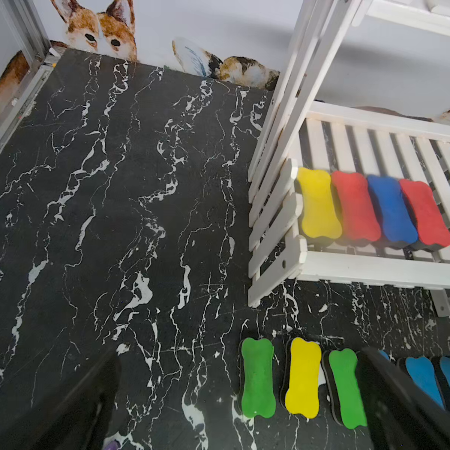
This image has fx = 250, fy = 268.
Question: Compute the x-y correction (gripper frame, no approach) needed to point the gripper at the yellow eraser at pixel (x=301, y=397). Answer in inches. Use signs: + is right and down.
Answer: (2.7, 7.9)

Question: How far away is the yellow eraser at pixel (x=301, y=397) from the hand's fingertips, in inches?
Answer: 9.2

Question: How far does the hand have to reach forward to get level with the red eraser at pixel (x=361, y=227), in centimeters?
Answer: 13.5

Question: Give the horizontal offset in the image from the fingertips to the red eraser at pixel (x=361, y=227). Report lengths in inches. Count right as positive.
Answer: 4.3

